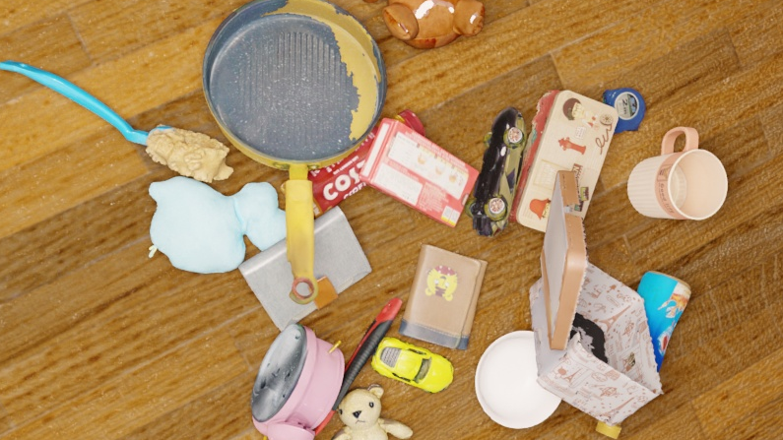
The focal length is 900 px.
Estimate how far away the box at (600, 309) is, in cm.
103.7
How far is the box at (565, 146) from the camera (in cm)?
110.8
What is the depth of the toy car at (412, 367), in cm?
109.1
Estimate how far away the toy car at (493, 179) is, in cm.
108.2
